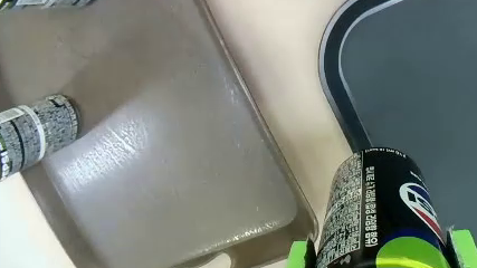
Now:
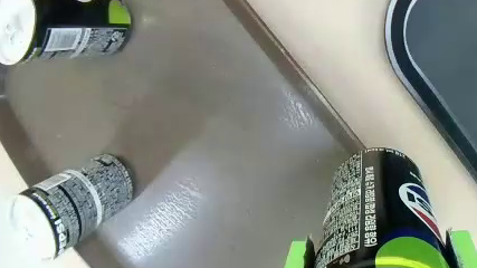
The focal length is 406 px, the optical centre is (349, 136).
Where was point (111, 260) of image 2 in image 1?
[49, 187]
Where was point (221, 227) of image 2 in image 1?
[146, 181]
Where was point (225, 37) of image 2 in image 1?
[179, 15]
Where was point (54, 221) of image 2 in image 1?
[0, 153]
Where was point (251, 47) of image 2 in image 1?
[200, 29]
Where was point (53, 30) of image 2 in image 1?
out of view
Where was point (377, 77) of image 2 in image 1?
[305, 83]
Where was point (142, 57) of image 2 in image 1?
[106, 15]
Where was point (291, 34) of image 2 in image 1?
[237, 25]
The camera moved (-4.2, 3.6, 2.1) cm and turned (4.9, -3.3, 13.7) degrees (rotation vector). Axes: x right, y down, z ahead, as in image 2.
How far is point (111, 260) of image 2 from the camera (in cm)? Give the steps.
Match in image 1: (49, 187)
Lens distortion: too large to triangulate
Depth ≈ 34.0 cm
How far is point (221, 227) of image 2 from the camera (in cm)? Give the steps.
Match in image 1: (146, 181)
Lens distortion: too large to triangulate
Depth ≈ 32.9 cm
